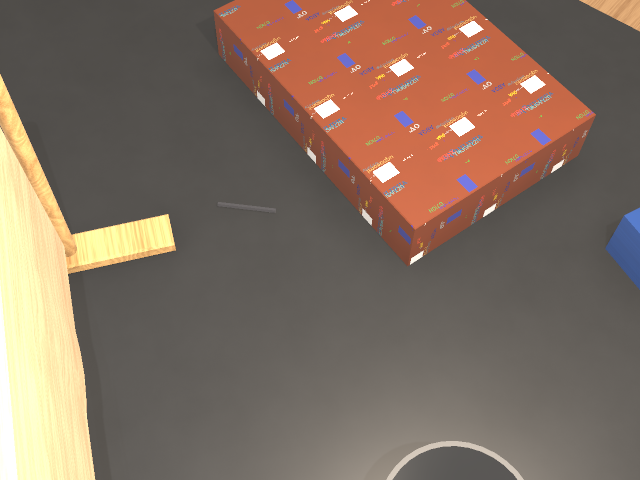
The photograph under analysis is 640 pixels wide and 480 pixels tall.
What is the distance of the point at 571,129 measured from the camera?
682 mm

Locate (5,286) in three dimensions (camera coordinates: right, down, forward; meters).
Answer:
(-0.140, 0.021, 0.382)

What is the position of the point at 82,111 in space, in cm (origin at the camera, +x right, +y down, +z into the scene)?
(-20.8, -11.3, 75.6)

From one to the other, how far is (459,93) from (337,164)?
11.6cm

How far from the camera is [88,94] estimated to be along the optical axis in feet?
2.513

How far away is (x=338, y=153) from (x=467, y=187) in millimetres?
104

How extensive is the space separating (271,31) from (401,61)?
0.114 meters

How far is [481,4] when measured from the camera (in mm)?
832

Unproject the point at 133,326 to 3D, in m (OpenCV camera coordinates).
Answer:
(-0.140, 0.065, 0.648)

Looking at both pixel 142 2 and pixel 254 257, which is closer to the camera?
pixel 254 257

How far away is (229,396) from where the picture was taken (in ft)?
2.033

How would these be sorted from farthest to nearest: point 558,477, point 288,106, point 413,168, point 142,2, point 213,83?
point 142,2 → point 213,83 → point 288,106 → point 413,168 → point 558,477

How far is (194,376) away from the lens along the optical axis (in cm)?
62.7

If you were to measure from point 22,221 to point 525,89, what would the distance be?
426 millimetres

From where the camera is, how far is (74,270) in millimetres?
667

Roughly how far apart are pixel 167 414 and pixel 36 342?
0.696ft

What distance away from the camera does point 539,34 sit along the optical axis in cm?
81.2

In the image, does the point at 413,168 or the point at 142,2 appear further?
the point at 142,2

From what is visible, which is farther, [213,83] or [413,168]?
[213,83]

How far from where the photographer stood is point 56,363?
447 mm

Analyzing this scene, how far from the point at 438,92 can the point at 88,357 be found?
1.127 feet

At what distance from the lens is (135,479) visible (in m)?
0.588

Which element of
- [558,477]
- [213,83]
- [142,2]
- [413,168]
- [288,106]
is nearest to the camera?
[558,477]
